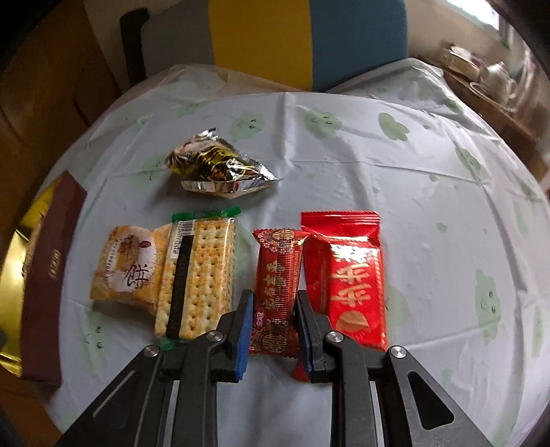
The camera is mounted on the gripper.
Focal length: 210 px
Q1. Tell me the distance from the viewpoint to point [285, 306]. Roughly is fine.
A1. That's 4 inches.

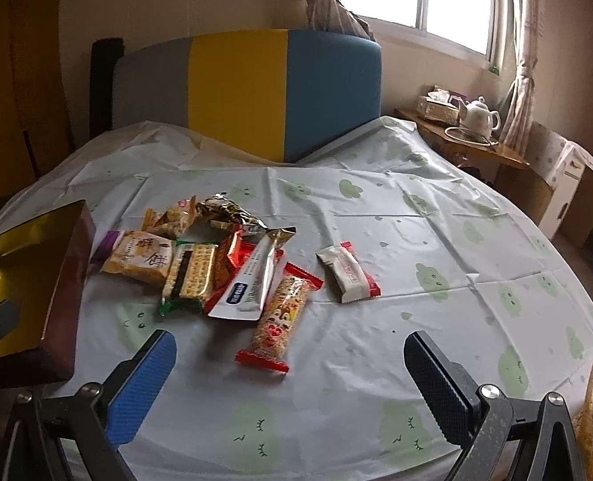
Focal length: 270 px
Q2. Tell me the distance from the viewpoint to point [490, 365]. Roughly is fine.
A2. That's 8 inches.

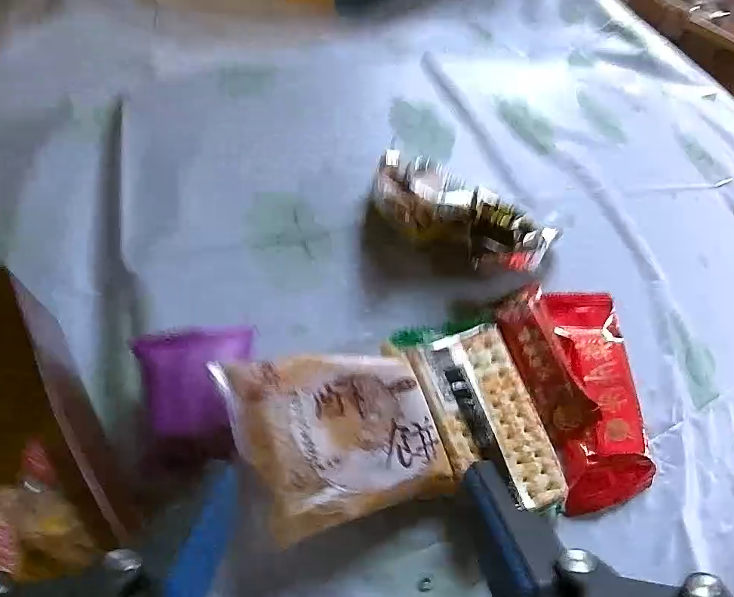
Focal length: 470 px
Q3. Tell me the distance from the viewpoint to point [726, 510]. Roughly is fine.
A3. That's 8 inches.

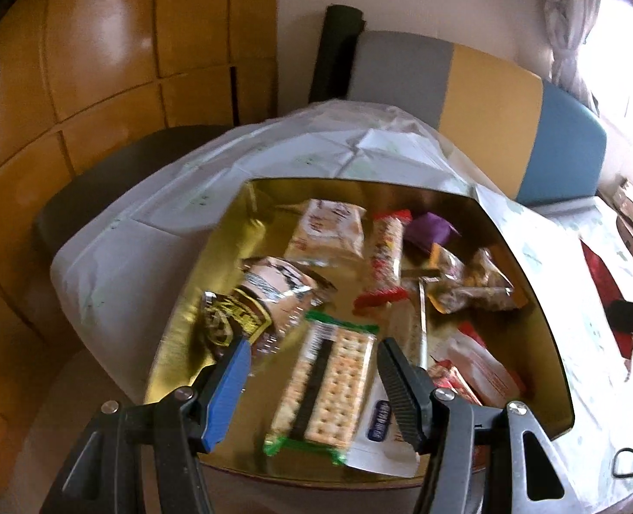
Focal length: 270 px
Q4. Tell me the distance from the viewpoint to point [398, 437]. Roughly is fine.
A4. That's 5 inches.

